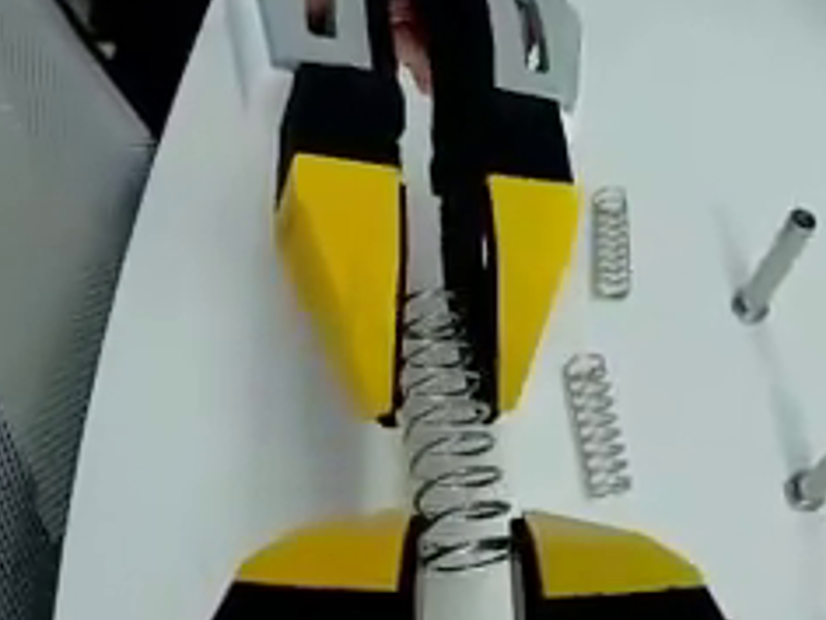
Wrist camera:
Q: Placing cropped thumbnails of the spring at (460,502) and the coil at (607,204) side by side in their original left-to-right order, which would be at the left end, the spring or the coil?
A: The spring.
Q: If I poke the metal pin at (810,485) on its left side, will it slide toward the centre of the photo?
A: No.
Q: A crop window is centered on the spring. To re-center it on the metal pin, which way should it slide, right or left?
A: Right.
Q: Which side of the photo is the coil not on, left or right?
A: Left.
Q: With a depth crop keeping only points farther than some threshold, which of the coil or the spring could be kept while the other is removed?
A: The coil.
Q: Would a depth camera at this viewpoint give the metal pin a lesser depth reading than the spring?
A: No.
